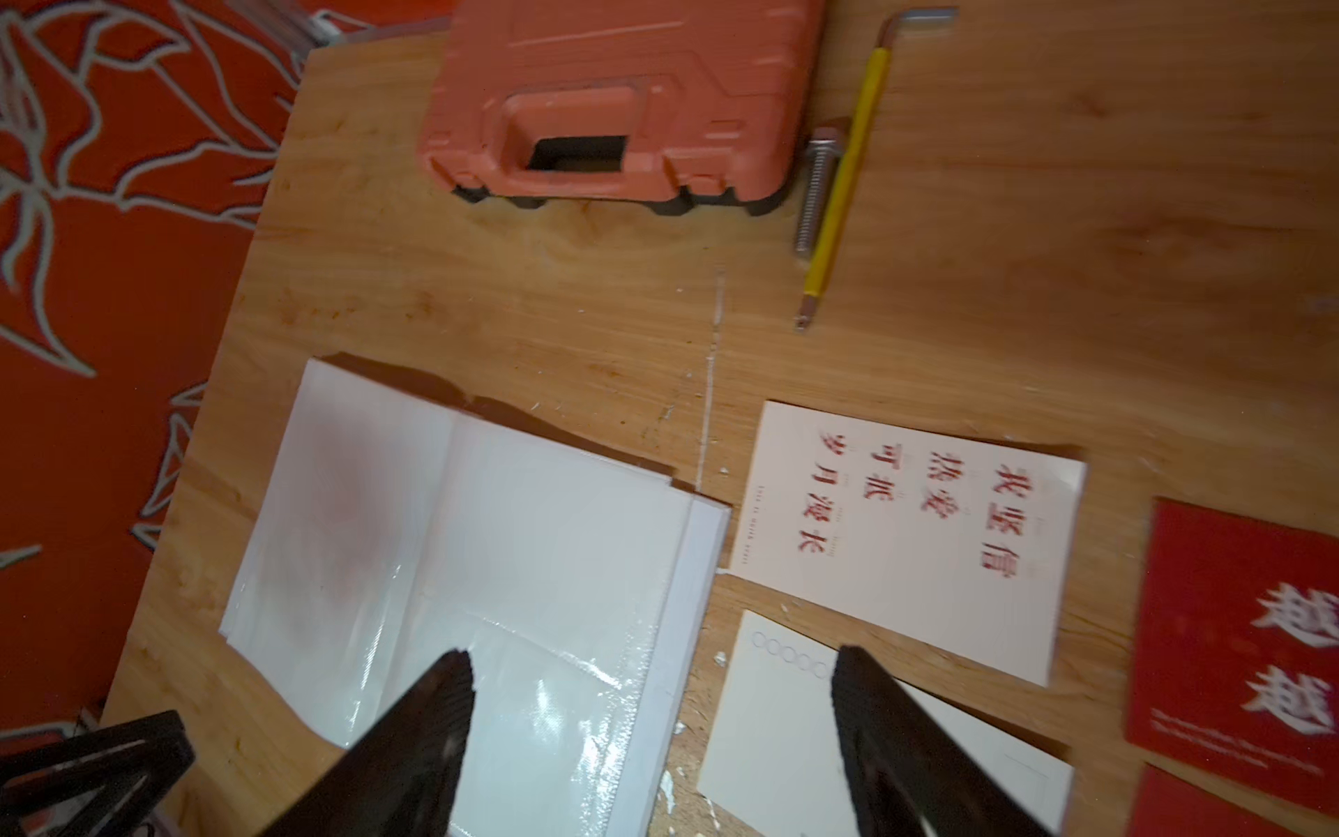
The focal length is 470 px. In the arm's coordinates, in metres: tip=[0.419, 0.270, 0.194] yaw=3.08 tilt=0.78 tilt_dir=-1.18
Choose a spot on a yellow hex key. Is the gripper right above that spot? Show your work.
Yellow hex key: at (844, 173)
Spot straight below the gripper: (786, 581)
Offset right in the picture ≈ 0.046 m
Offset up in the picture ≈ 0.212 m
Picture right, in the arm's axes = (cos(yaw), sin(yaw)) = (cos(3.08), sin(3.08)) = (-0.998, 0.062)
Picture up, in the arm's axes = (-sin(yaw), cos(yaw)) = (-0.062, -0.998)
Move = offset right * picture right + offset up * picture up = 0.046 * (-0.998, 0.062) + 0.212 * (-0.062, -0.998) = (-0.059, -0.209) m
New position = tip + move = (0.419, 0.270) + (-0.059, -0.209) = (0.360, 0.061) m
Distance to move = sqrt((-0.059)^2 + (-0.209)^2) = 0.217 m
Lined up (within 0.02 m)? 0.217 >= 0.02, so no
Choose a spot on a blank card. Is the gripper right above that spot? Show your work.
Blank card: at (775, 726)
Spot straight below the gripper: (786, 581)
Offset right in the picture ≈ -0.010 m
Offset up in the picture ≈ -0.068 m
Picture right, in the arm's axes = (cos(yaw), sin(yaw)) = (cos(3.08), sin(3.08)) = (-0.998, 0.062)
Picture up, in the arm's axes = (-sin(yaw), cos(yaw)) = (-0.062, -0.998)
Move = offset right * picture right + offset up * picture up = -0.010 * (-0.998, 0.062) + (-0.068) * (-0.062, -0.998) = (0.014, 0.067) m
New position = tip + move = (0.419, 0.270) + (0.014, 0.067) = (0.433, 0.337) m
Distance to move = sqrt(0.014^2 + 0.067^2) = 0.068 m
Lined up (within 0.02 m)? 0.068 >= 0.02, so no
